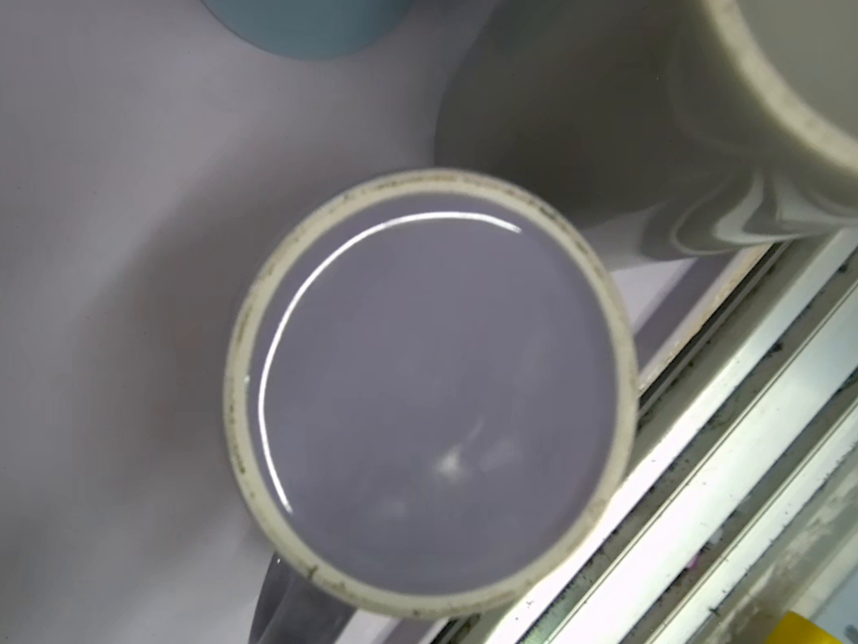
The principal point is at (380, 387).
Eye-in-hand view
> What is the position of the purple mug expressed in the camera frame? Axes: x right, y down, z forward. Answer in cm.
(1.5, 0.3, 9.7)
